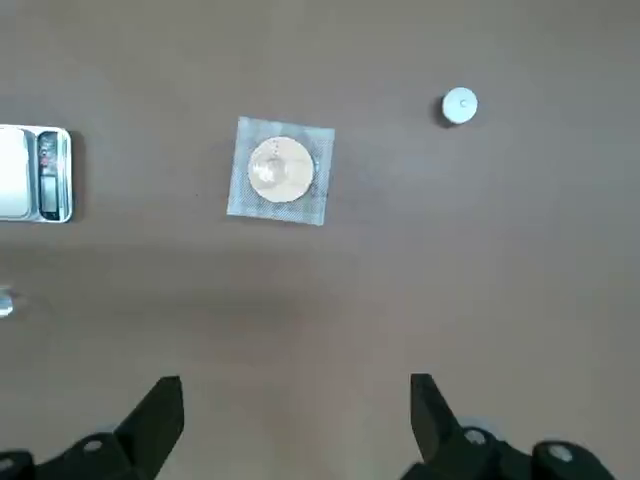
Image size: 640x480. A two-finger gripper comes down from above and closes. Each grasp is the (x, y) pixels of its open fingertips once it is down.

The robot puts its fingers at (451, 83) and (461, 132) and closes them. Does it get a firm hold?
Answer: Yes

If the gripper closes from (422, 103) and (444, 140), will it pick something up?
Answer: No

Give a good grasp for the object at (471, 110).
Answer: [[442, 89], [467, 128]]

